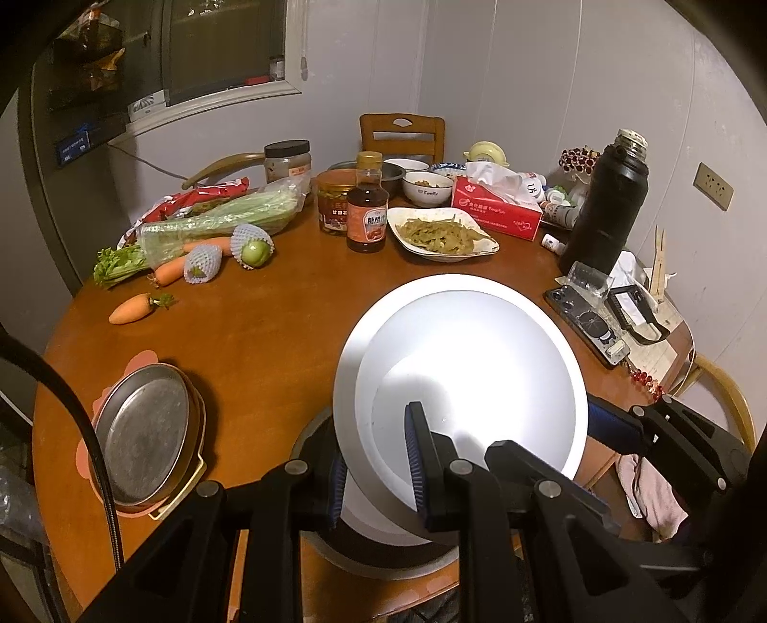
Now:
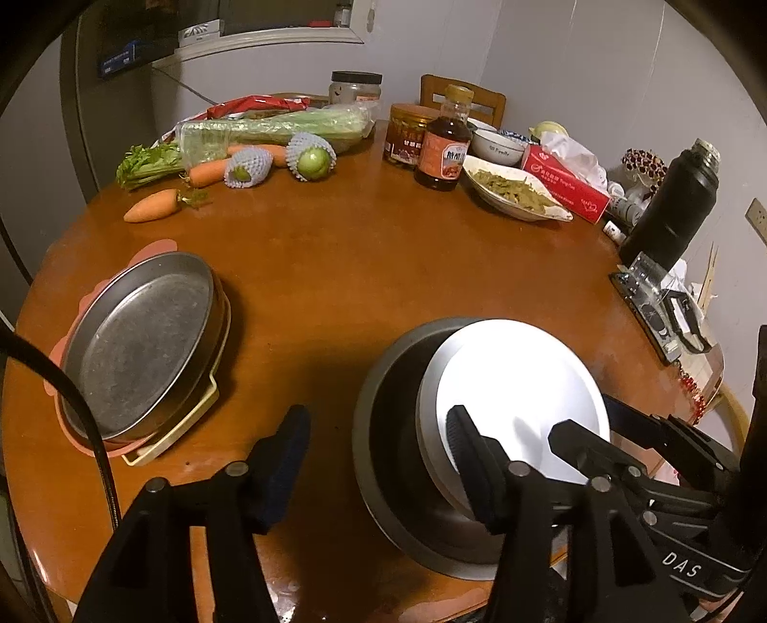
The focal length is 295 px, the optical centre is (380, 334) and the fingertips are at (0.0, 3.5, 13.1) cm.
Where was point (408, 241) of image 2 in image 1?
[337, 315]
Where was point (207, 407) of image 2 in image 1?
[200, 475]
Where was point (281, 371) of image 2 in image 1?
[247, 444]
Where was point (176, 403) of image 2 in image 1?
[179, 475]
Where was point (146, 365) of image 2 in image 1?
[154, 451]
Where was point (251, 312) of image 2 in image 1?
[219, 401]
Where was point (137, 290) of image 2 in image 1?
[134, 394]
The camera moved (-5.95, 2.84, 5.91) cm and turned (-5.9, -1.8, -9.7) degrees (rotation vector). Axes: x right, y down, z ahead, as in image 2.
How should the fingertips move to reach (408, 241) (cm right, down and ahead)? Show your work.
Same point in image 1: (337, 315)
Lens distortion: small
Corrected for the turn = (337, 315) rotated by (5.9, 1.8, 9.7) degrees = (352, 278)
Disparity in x = 352 - 408 = -56 px
Pixels from centre = 352 - 380 = -28 px
Depth = (focal length * move right - pixels from centre * move ahead) / disparity = (295 * (-5.95) - (-28) * 5.91) / (-56) = (-1755.25 - (-165.48)) / (-56) = -1589.77 / (-56) = 28.4 cm
Right of the camera: about 2.8 cm
Down from the camera: about -9.3 cm
Offset = (right, down, depth) - fingertips = (2.8, -9.3, 28.4) - (0.0, 3.5, 13.1) = (2.8, -12.8, 15.3) cm
Would closing now pinch that exact spot? no
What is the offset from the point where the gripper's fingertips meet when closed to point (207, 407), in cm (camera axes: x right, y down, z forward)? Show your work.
Same point in image 1: (200, 475)
Lens distortion: too large to triangulate
Estimated depth: about 13.8 cm
Right of the camera: about -9.5 cm
Down from the camera: about 4.0 cm
Offset = (right, down, depth) - fingertips = (-9.5, 4.0, 13.8) - (0.0, 3.5, 13.1) = (-9.5, 0.5, 0.7) cm
Would closing now pinch that exact spot? no
